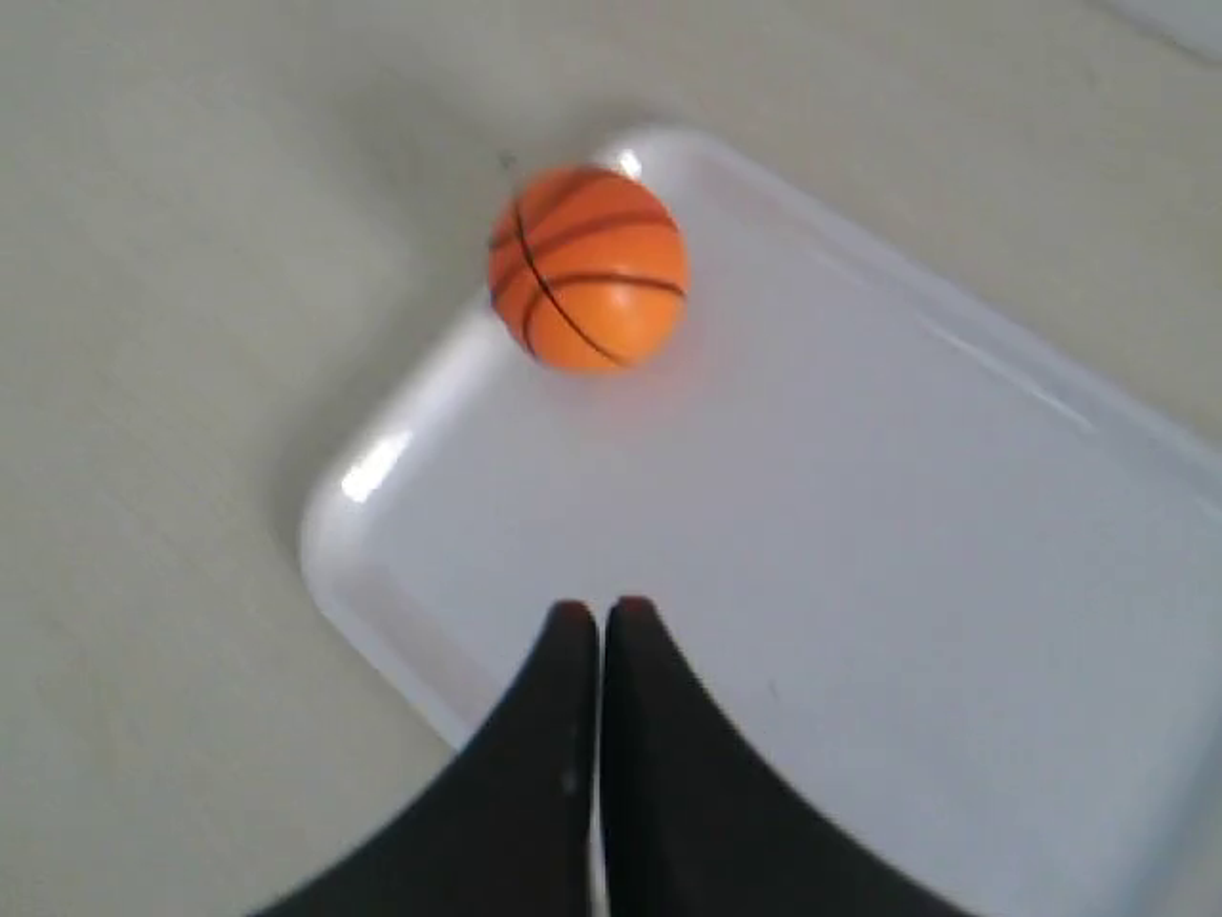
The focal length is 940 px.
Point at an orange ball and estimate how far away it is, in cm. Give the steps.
Pixel: (587, 264)
Endpoints: (581, 167), (596, 373)
Size in pixels = √((596 - 581)² + (373 - 167)²) = 207 px
Physical size ≈ 5.8 cm
Distance from the camera = focal length · physical size / size in pixels = 940 · 5.8 / 207 = 26.3 cm
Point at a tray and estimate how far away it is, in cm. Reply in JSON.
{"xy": [860, 497], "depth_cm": 27.9}
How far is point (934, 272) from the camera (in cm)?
30.1
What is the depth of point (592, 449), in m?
0.29
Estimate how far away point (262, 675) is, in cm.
28.7
